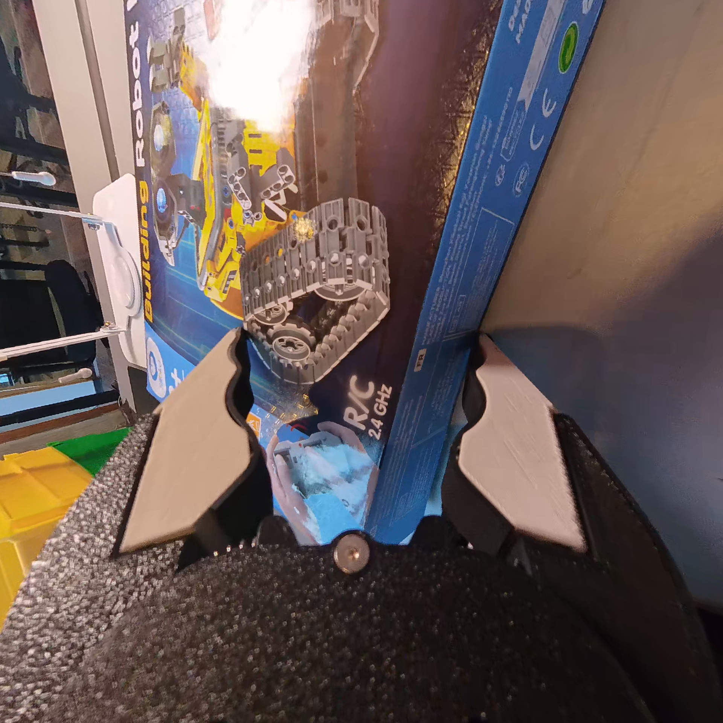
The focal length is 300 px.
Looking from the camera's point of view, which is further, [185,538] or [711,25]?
[711,25]

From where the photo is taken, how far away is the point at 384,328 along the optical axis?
4.15 inches

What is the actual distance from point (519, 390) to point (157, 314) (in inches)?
8.88

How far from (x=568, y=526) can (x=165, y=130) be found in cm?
24.3

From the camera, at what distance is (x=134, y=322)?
15.92 inches

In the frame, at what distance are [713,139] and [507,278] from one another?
6.9 centimetres

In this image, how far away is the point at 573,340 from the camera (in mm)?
128

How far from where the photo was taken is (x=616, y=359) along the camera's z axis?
121 millimetres

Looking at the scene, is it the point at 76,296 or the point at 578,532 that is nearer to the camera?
the point at 578,532

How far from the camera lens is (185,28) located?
0.142 m

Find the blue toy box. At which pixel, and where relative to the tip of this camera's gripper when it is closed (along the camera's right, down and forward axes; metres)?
(391, 176), offset (0.009, -0.043, -0.058)

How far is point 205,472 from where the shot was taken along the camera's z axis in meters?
0.070

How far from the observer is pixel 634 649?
0.148ft

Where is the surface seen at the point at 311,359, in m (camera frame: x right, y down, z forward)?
(-0.021, -0.001, 0.125)

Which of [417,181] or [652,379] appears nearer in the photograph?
[417,181]

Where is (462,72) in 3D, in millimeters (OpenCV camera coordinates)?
(26, -76, 79)

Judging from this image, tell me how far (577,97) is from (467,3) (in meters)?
0.065

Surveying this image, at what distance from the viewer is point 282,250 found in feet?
0.409
